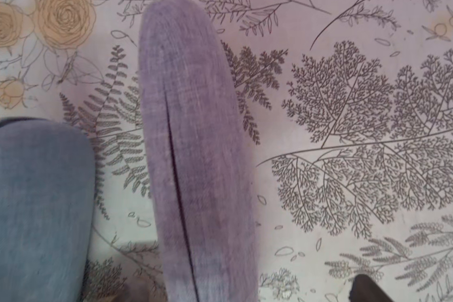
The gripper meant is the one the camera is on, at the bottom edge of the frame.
the light blue case at (7, 237) distance from fingertips:
10.2 cm
